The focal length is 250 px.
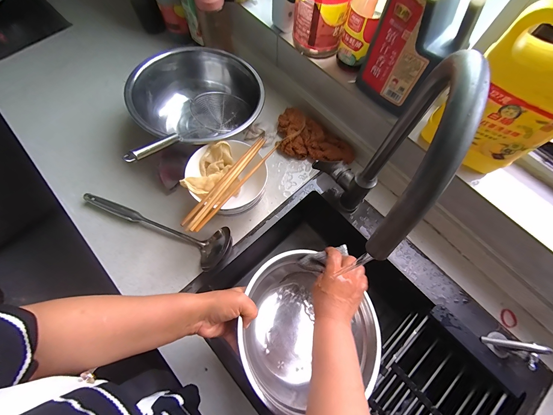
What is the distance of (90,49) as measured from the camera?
0.805m

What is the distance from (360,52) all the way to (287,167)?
0.279m

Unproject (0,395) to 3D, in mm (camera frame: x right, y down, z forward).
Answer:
(-219, 149, 199)

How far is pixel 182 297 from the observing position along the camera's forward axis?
0.355 metres

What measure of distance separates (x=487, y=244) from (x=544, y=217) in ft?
0.313

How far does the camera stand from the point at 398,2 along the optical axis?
0.356 metres

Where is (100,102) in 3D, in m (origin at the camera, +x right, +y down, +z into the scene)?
(-0.480, -0.286, 0.679)

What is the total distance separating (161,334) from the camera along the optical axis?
33.9cm

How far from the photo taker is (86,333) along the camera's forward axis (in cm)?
29.4

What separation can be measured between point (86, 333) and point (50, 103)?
0.633 meters

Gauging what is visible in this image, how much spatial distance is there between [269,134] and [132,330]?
49.0cm

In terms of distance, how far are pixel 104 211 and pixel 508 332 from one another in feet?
2.895

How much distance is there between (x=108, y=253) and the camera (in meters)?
0.533

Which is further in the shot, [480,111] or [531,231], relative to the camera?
[531,231]

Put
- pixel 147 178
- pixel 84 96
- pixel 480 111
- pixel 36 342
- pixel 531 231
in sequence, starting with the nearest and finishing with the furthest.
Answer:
pixel 480 111 < pixel 36 342 < pixel 531 231 < pixel 147 178 < pixel 84 96

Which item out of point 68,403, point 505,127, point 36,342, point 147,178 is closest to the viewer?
point 68,403

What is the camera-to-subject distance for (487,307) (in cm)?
51.5

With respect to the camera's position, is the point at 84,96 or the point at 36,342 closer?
the point at 36,342

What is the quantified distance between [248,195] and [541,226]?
542mm

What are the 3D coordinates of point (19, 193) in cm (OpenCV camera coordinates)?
(-117.2, -6.3, 113.5)

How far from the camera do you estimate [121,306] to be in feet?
1.065

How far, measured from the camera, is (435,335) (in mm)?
568
